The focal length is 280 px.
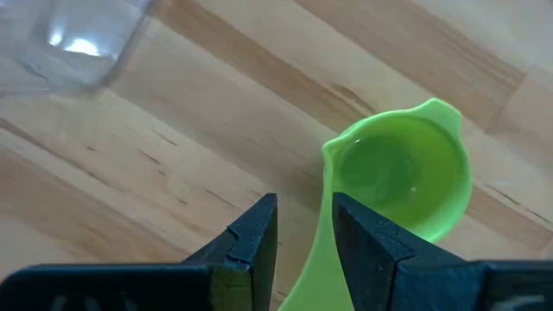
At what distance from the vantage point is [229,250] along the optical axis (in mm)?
61

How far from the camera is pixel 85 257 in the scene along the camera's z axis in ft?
0.526

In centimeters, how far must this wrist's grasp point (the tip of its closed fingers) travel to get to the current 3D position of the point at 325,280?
5.0

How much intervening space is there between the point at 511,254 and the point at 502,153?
0.064 m

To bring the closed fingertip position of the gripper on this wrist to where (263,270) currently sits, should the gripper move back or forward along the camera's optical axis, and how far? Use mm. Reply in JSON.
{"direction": "back", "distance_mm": 42}

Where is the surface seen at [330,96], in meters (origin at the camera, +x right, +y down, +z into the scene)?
(0.026, -0.032, 0.150)

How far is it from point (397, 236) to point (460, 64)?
0.125 meters

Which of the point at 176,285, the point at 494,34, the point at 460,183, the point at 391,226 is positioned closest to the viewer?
the point at 176,285

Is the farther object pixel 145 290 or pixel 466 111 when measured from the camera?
pixel 466 111

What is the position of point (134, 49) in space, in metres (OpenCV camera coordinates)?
(-0.076, -0.055, 0.143)

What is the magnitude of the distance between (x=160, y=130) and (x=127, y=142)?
1.9cm

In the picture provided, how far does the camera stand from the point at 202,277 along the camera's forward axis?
3.4cm

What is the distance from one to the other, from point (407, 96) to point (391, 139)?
0.026 meters

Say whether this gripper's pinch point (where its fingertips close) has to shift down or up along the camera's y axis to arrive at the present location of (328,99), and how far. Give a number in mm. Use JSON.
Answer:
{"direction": "up", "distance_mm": 49}

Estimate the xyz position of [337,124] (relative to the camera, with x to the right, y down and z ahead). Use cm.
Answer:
(3.0, -1.7, 15.3)

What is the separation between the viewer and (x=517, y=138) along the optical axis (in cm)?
15.7

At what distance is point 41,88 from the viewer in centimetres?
14.4

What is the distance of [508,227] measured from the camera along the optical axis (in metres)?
0.166

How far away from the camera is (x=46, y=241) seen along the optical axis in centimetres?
15.8

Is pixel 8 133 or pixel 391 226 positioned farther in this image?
pixel 8 133

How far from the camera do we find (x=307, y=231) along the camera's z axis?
162 mm

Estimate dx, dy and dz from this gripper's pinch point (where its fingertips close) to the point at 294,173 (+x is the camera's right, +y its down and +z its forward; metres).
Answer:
(-0.004, -0.009, 0.047)

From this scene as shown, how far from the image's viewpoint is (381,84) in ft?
0.491

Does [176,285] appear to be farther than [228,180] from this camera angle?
No

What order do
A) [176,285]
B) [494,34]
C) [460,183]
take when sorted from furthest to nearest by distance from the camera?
[494,34] → [460,183] → [176,285]

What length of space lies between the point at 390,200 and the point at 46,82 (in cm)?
19.5

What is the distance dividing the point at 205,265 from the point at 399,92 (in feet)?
0.477
